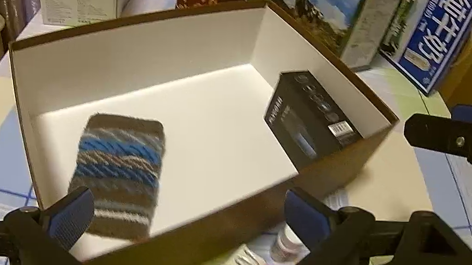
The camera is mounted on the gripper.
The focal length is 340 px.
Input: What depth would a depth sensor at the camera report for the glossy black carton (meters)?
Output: Somewhere near 0.358 m.
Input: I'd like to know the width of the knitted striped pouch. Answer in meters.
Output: roughly 0.091 m
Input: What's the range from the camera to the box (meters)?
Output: Its depth is about 0.241 m.
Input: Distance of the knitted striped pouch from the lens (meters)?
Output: Depth: 0.336 m.
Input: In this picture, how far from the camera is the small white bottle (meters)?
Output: Estimated at 0.296 m.
